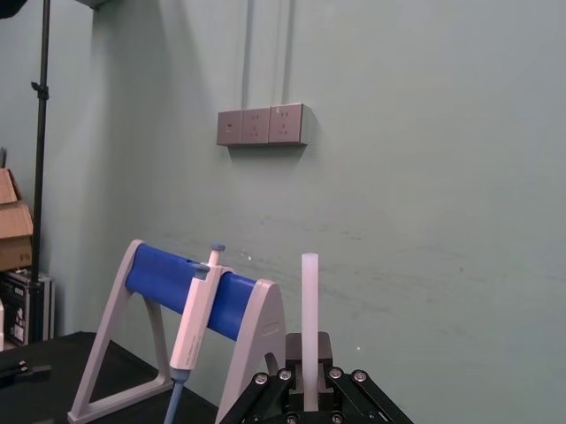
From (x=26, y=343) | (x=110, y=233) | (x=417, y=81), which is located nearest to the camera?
(x=417, y=81)

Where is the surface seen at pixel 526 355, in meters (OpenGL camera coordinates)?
(0.391, -0.225, -0.562)

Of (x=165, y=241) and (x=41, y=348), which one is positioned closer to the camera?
(x=41, y=348)

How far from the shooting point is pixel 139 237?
118.1cm

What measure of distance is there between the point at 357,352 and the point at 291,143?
18.90 inches

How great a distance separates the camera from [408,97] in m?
0.669

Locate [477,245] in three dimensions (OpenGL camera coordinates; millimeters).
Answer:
(332, -48, -603)

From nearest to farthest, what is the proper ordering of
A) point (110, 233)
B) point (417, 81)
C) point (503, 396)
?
point (503, 396) < point (417, 81) < point (110, 233)

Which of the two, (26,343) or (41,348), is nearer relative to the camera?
(41,348)

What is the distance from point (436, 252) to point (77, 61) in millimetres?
1565

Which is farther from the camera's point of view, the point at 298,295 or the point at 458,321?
the point at 298,295

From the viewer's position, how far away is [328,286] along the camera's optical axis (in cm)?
76.8

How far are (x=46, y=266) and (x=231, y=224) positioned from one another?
1213 millimetres

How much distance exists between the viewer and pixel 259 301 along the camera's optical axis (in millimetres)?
369

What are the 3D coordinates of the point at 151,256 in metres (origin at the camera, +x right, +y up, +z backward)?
(-0.200, -0.058, -0.514)

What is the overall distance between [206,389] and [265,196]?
1.903 feet

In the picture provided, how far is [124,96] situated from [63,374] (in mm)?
958

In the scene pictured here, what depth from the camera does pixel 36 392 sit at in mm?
570

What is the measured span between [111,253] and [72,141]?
0.547 m

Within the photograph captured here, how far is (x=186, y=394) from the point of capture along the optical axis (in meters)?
0.605

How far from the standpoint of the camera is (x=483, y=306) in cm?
59.8

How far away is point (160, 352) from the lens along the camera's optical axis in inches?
24.07

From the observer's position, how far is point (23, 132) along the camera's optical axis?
1765mm
